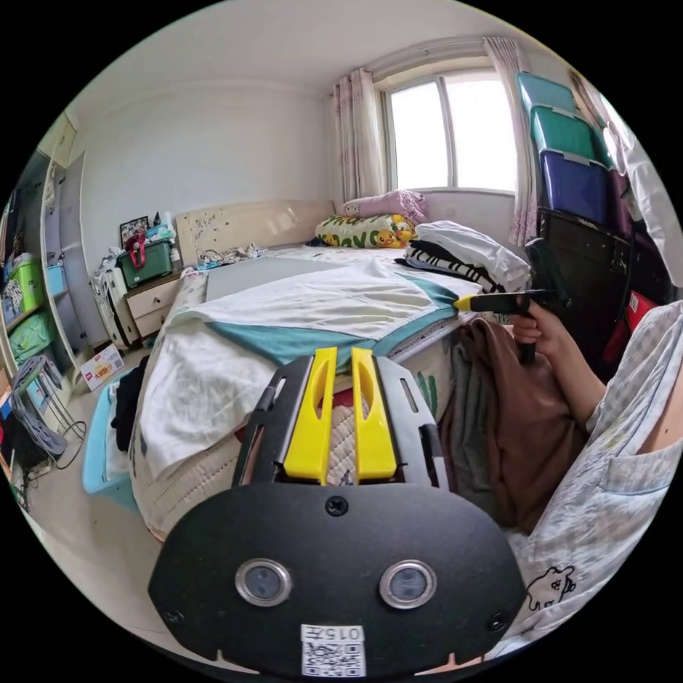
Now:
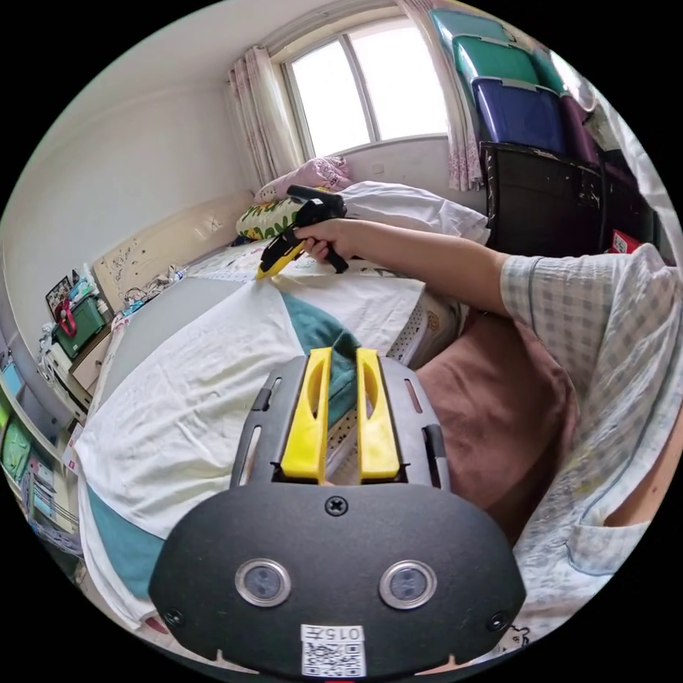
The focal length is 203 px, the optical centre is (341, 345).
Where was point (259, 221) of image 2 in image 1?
[339, 230]
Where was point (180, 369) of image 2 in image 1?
[330, 285]
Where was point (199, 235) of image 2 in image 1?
[279, 226]
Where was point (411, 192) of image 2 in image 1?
[481, 236]
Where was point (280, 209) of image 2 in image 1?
[361, 225]
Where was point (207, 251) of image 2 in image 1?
[286, 242]
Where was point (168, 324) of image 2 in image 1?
[279, 273]
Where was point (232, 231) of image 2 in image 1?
[310, 232]
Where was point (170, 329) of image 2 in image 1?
[286, 275]
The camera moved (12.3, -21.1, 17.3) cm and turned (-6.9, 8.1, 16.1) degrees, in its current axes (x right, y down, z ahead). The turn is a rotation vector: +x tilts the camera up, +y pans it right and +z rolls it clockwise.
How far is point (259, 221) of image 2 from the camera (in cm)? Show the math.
In image 1: (339, 230)
Lens distortion: too large to triangulate
Depth: about 172.0 cm
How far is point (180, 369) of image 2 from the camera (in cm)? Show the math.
In image 1: (330, 285)
Lens distortion: too large to triangulate
Depth: about 26.6 cm
